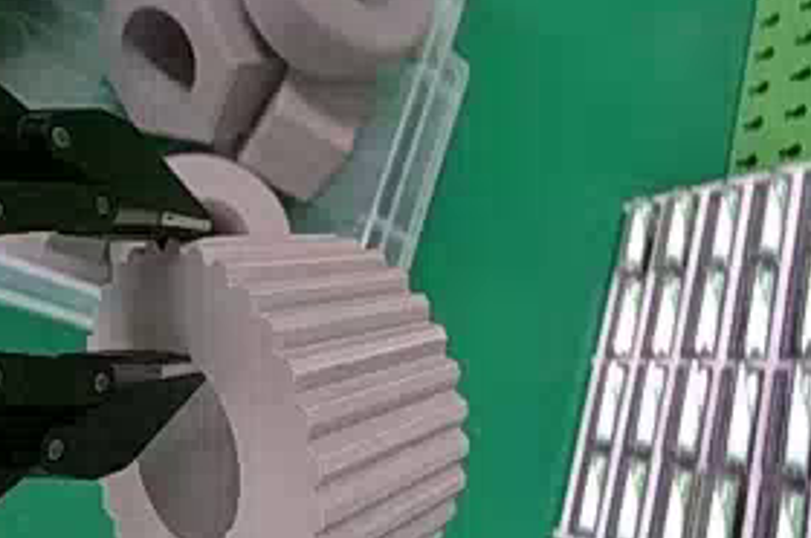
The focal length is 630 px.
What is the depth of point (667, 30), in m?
0.70
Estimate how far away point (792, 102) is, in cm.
70.2
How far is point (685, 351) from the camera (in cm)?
51.1
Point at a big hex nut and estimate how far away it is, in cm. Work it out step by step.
Position in the image: (195, 70)
Edge pixels: (109, 54), (280, 61)
Span in the image = sqrt((280 - 109)**2 + (61 - 54)**2) = 171 px
Physical span ~ 9.7 cm
Distance from the camera = focal length * physical span / span in the image = 630 * 9.7 / 171 = 35.7 cm
